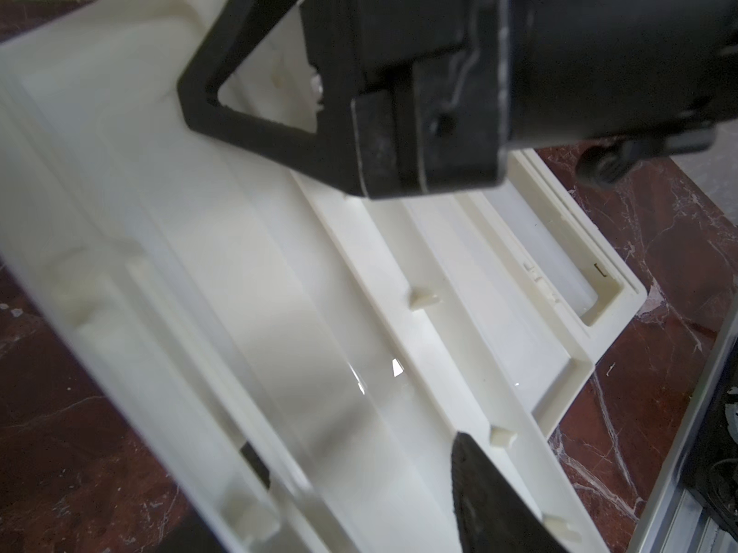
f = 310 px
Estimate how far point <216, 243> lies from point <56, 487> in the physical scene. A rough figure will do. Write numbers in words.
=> twenty centimetres
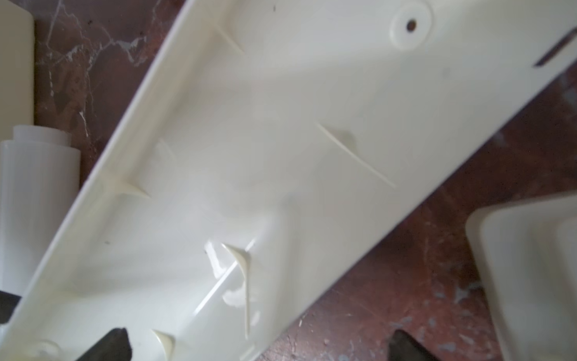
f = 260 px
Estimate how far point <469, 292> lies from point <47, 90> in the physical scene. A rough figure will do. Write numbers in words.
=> thirty-nine centimetres
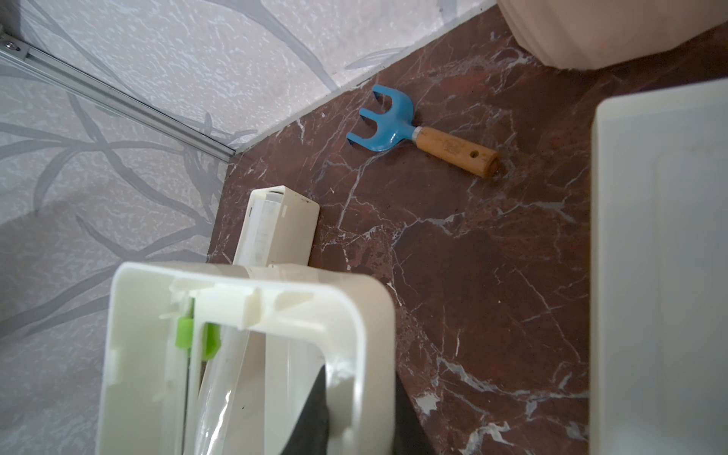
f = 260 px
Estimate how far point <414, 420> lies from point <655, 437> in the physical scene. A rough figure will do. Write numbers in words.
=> ten centimetres
